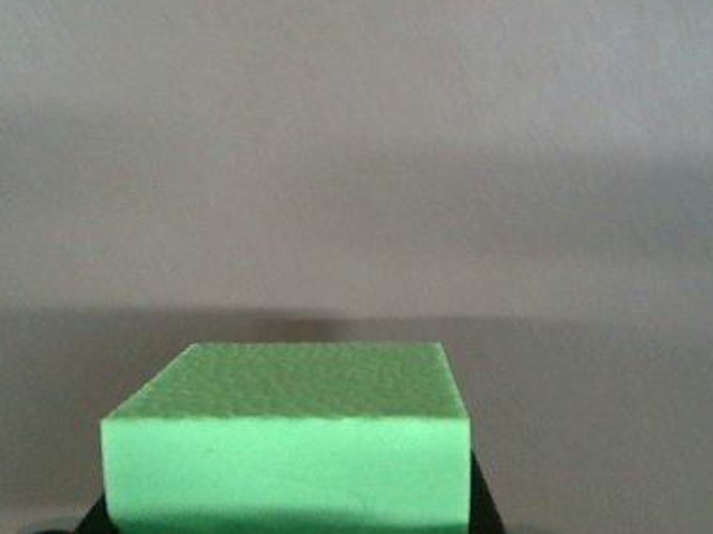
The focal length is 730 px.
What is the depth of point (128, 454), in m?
0.118
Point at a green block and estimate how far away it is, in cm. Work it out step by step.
Position in the image: (285, 482)
Endpoints: (110, 507), (467, 507)
Apparent size = 467 - 110 = 357 px
Real size ~ 5.8 cm
Distance from the camera = focal length * real size / apparent size = 730 * 5.8 / 357 = 11.9 cm
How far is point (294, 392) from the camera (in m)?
0.134
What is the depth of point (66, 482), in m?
0.217
